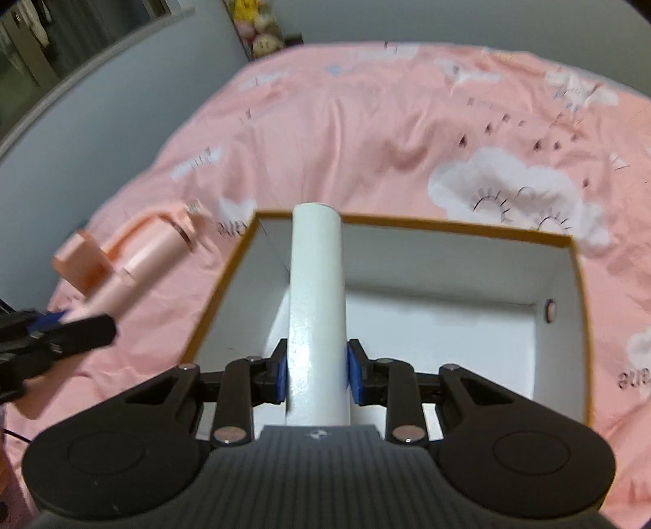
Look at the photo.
the box @ (578, 285) observed depth: 6.4in.
dist the surface at (488, 348) to the white tube @ (316, 293): 8.9in.
proximity winner the surface at (296, 178) vs the white tube @ (316, 293): The white tube @ (316, 293).
farther object (the surface at (488, 348) | the surface at (386, 51)): The surface at (386, 51).
the surface at (506, 175) depth value: 12.3in.
the surface at (531, 380) vs the surface at (155, 129) nearer camera: The surface at (531, 380).
